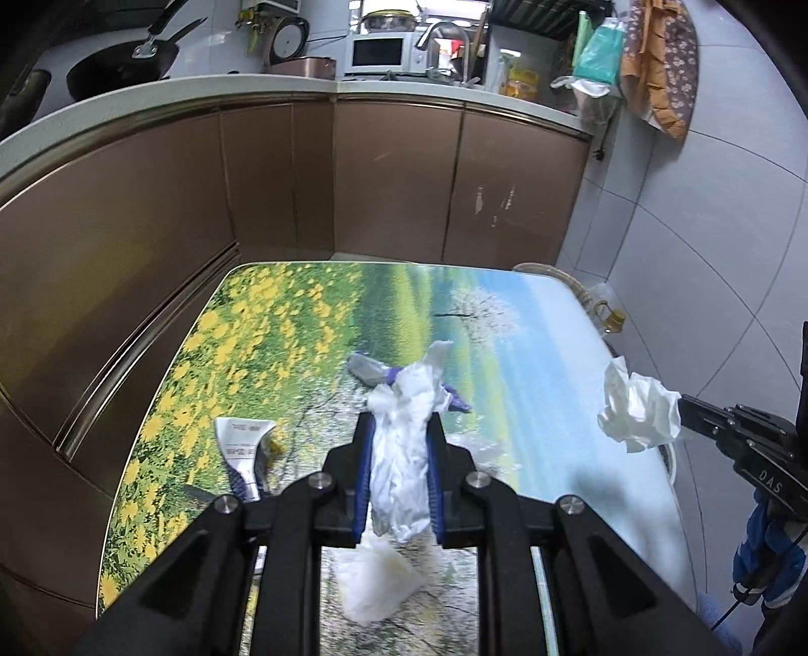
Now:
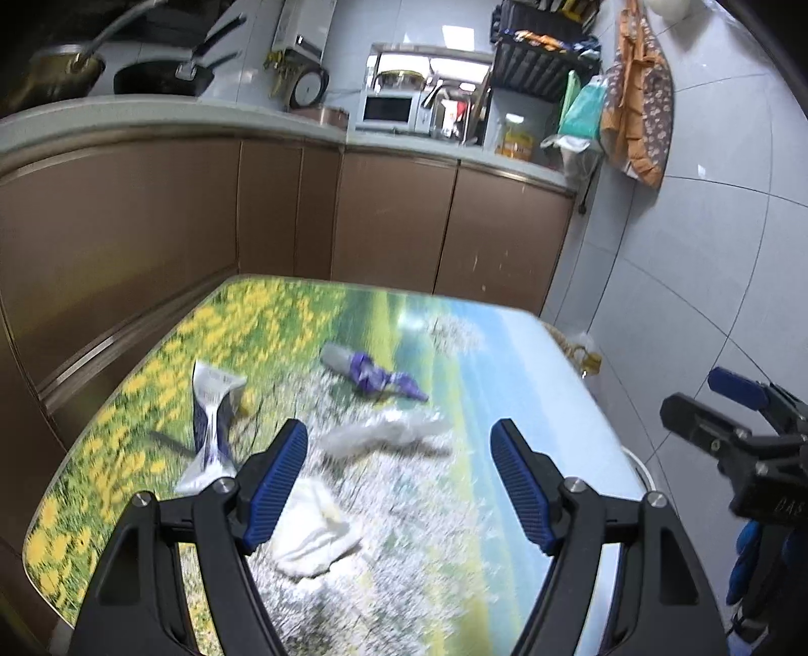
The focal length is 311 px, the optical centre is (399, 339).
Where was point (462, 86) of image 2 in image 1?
[456, 22]
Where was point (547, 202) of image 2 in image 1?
[561, 145]
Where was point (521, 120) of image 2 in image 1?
[520, 54]
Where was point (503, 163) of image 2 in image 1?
[511, 104]
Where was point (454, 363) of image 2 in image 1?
[491, 354]
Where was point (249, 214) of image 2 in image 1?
[240, 187]
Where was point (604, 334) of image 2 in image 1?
[624, 286]
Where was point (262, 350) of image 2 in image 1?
[282, 363]
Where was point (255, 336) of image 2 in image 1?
[271, 345]
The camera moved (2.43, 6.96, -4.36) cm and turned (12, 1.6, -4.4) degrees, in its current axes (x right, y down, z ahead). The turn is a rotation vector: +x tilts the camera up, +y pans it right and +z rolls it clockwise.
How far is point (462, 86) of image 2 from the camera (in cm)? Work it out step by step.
In image 1: (456, 22)
Lens distortion: too large to triangulate
Estimated depth ≈ 129.2 cm
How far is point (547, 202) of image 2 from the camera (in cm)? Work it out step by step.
In image 1: (561, 145)
Lens distortion: too large to triangulate
Estimated depth ≈ 96.7 cm
